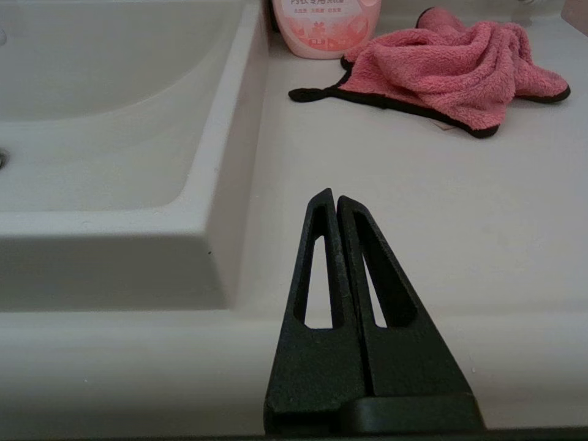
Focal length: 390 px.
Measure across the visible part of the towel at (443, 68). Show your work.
Physical span ≈ 19.8 cm
Edge pixels: (349, 50), (569, 94)
Span in the image = √((569 − 349)² + (94 − 50)²) = 224 px
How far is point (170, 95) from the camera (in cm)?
40.6
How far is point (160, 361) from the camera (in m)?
0.177
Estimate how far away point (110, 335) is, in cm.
18.3
